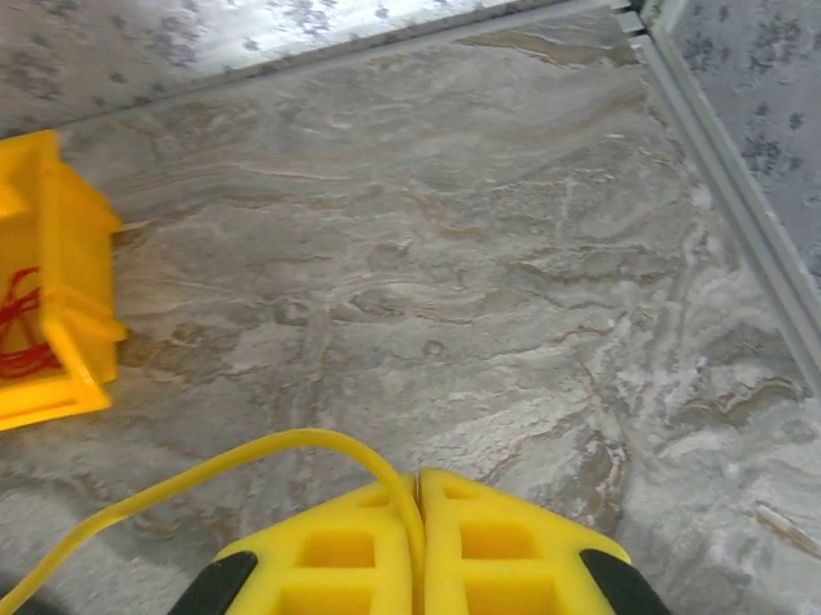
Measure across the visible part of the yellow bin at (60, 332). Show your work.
Physical size ~ 16.2 cm
Edges: (62, 163), (62, 415)
Apparent size = 415 - 163 = 252 px
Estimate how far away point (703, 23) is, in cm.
43.9
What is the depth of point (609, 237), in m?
0.366
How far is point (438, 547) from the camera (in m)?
0.065
